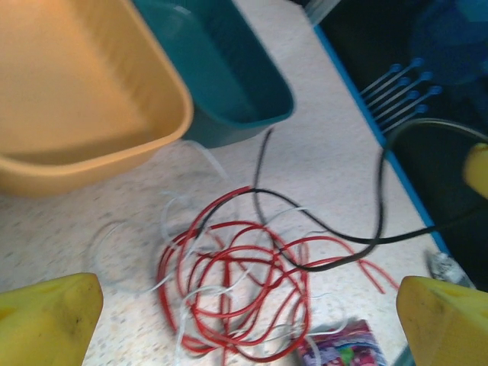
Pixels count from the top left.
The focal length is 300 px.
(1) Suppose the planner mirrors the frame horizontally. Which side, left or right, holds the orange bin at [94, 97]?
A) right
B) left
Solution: A) right
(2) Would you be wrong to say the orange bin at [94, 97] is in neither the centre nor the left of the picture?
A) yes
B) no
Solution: A) yes
